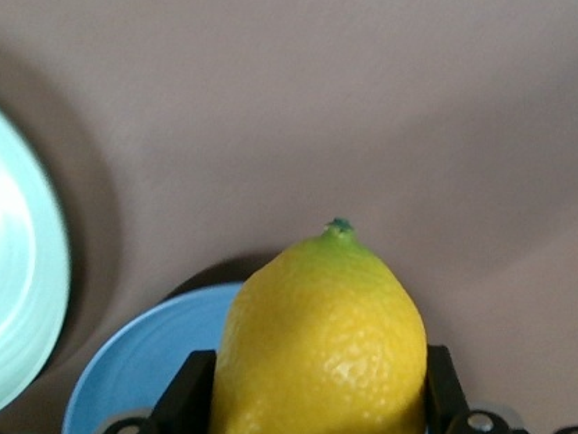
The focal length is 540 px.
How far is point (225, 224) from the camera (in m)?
0.261
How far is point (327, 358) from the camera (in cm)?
12.5
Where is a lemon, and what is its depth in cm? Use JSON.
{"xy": [318, 413], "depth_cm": 12.1}
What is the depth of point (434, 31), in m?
0.242
